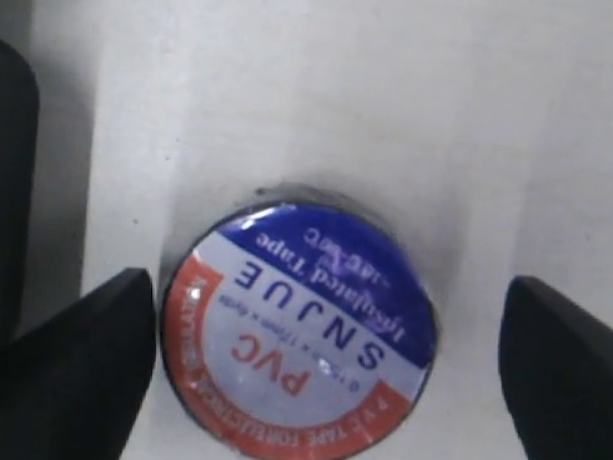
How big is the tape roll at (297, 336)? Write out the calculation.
True size ~ 5.0 cm
Edges: (230, 216), (360, 450)
Apparent size = sqrt((360 - 230)**2 + (450 - 216)**2) = 268 px
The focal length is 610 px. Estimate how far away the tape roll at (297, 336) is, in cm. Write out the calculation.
Depth = focal length * true size / apparent size = 610 * 5.0 / 268 = 11.4 cm
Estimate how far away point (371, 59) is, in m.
0.12
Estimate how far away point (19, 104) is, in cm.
11.5
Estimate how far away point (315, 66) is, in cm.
12.6
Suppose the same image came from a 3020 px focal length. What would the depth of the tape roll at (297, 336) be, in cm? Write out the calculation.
Depth = focal length * true size / apparent size = 3020 * 5.0 / 268 = 56.3 cm
